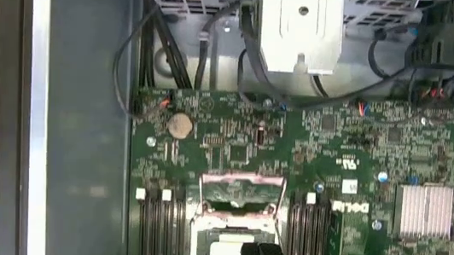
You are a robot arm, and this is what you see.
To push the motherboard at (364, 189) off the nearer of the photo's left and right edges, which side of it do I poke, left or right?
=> left
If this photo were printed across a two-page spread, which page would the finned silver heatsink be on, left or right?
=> right
